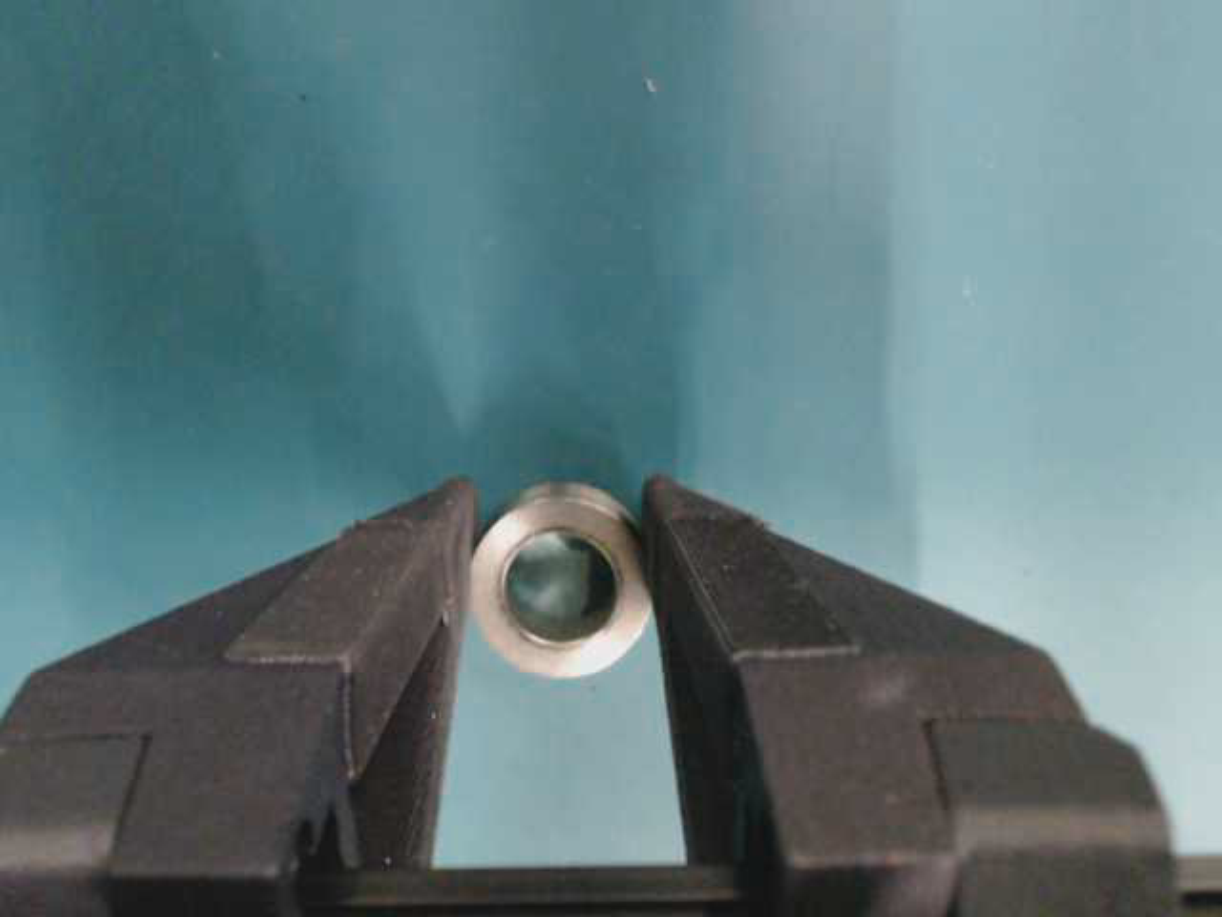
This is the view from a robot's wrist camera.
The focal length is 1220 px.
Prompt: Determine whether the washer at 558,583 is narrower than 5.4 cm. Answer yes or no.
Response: yes

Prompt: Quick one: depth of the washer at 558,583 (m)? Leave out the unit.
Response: 0.158

